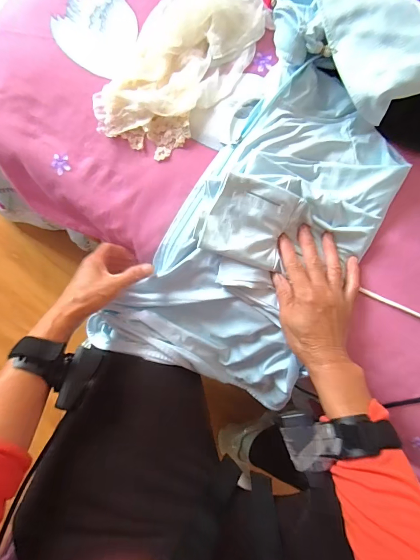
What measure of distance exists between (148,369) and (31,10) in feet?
1.59

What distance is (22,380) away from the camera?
32.8cm

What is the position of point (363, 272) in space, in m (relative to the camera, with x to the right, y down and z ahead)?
(0.198, -0.010, 0.439)

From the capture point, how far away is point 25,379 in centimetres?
32.9

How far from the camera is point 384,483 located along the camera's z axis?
0.968ft

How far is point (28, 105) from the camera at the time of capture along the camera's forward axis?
413mm

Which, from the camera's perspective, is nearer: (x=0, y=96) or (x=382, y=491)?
(x=382, y=491)

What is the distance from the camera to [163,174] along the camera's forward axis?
1.364 ft

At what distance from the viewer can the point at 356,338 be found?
439 mm

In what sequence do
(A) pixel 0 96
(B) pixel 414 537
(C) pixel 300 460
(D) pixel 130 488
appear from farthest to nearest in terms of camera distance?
(A) pixel 0 96 → (D) pixel 130 488 → (C) pixel 300 460 → (B) pixel 414 537

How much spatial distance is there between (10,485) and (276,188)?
0.40m

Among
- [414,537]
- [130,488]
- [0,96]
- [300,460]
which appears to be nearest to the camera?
[414,537]

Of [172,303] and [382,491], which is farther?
[172,303]

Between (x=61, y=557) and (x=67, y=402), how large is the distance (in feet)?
0.47

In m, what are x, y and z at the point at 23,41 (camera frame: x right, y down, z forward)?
(-0.232, -0.295, 0.406)

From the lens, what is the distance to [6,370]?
1.076 ft

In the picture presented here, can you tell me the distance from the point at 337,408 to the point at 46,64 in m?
0.52

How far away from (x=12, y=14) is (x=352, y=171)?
1.545 ft

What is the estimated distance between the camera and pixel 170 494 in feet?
1.22

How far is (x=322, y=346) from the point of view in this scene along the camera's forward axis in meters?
0.36

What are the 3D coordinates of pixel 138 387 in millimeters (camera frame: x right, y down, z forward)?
(-97, 145, 446)

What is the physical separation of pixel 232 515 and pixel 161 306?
265 mm

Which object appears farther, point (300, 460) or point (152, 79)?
point (152, 79)
